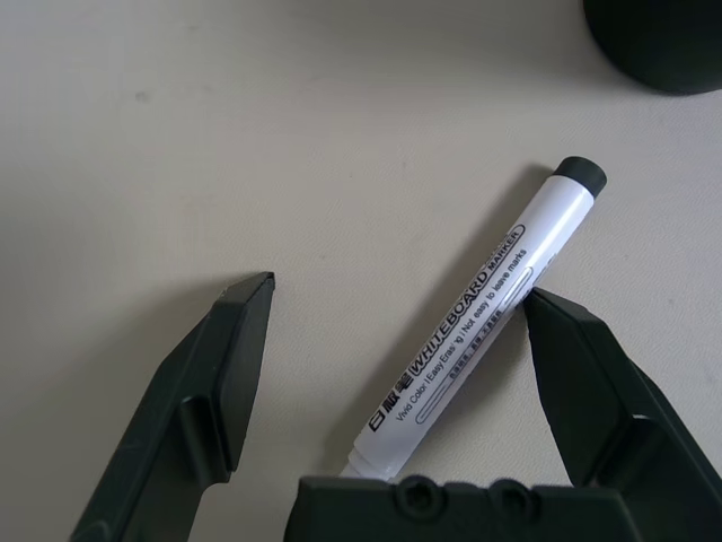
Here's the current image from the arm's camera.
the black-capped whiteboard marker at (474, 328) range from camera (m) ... 0.115
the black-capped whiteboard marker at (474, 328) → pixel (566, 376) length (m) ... 0.026
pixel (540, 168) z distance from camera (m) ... 0.125
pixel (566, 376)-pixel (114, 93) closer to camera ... pixel (566, 376)
